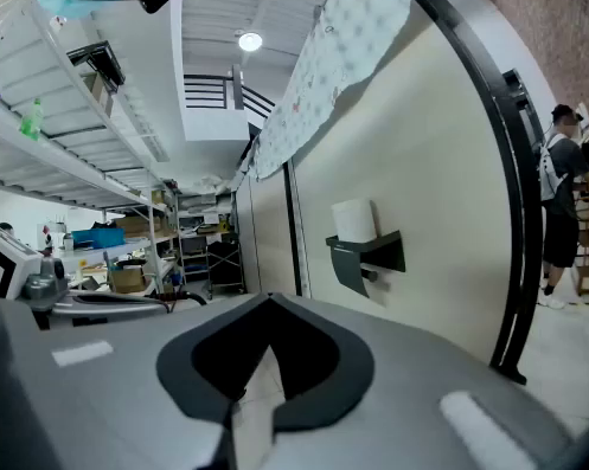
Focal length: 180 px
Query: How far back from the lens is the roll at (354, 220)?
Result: 42 cm.
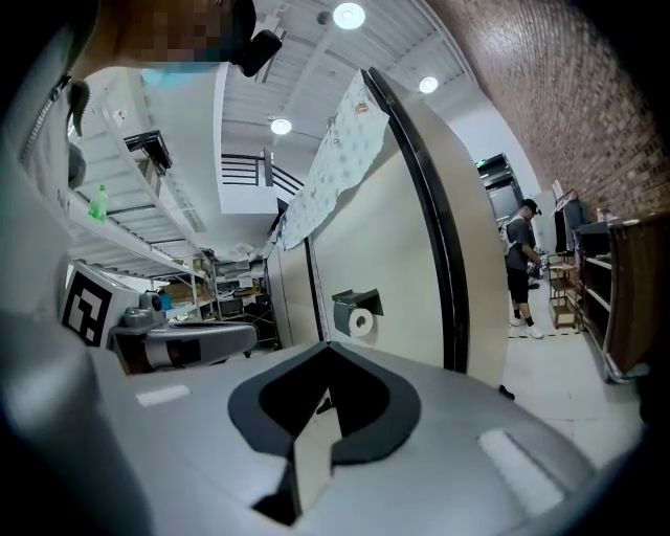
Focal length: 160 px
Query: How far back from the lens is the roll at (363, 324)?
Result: 51 cm.
